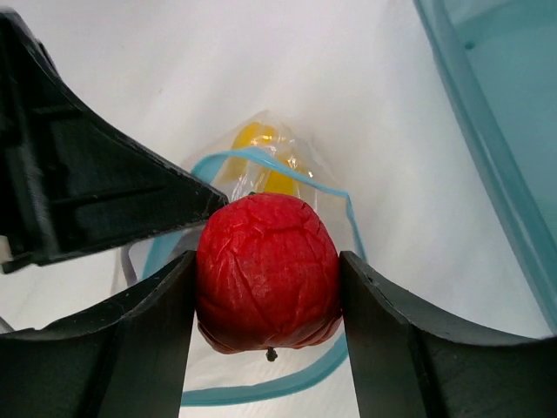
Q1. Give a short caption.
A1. A black gripper holds a round red object above a clear bag with a blue rim.

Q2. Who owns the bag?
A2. The photo doesn't show who owns the bag, so I can't tell.

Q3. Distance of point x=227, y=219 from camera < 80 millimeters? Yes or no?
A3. No.

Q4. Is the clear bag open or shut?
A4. The clear bag is open.

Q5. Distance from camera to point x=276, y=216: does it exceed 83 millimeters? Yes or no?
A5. Yes.

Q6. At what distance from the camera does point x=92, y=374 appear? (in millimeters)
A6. 60

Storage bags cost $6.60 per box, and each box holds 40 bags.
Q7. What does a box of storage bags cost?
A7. $6.60 per box

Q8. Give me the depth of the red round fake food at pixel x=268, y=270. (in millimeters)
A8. 117

